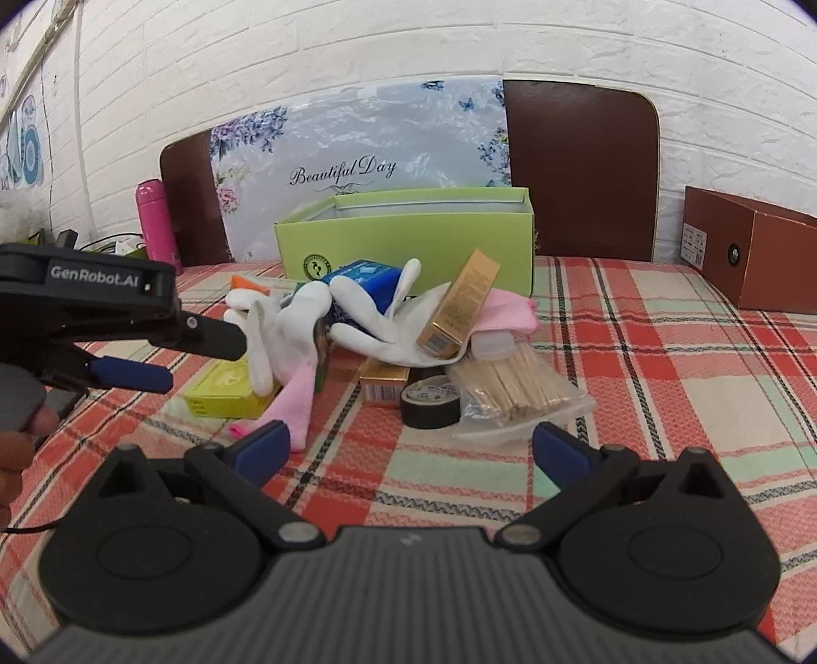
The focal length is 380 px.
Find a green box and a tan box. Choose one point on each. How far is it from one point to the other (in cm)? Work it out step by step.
Green box: at (438, 227), depth ≈ 35.1 cm
Tan box: at (447, 330), depth ≈ 23.8 cm
Offset across the image ≈ 9.9 cm
Depth offset = 35.1 − 23.8 = 11.3 cm
Total distance = √(offset across the image² + depth offset²) = √(9.9² + 11.3²) = 15.0 cm
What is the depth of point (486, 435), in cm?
19.6
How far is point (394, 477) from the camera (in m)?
0.197
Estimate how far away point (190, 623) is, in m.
0.032
